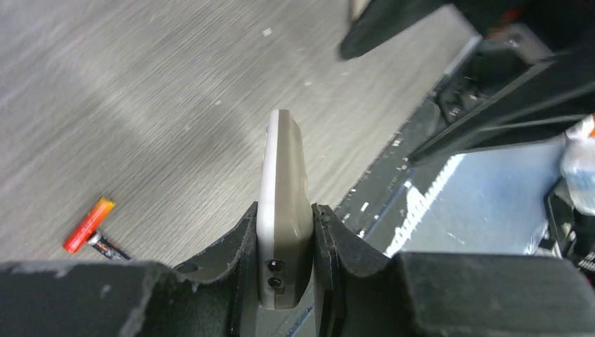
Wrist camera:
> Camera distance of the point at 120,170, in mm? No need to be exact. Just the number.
230
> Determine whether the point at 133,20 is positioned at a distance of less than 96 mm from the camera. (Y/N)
N
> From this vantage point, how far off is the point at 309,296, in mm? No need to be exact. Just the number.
343
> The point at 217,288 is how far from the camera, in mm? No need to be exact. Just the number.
43
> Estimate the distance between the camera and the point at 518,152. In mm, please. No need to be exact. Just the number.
572
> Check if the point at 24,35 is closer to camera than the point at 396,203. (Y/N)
Y
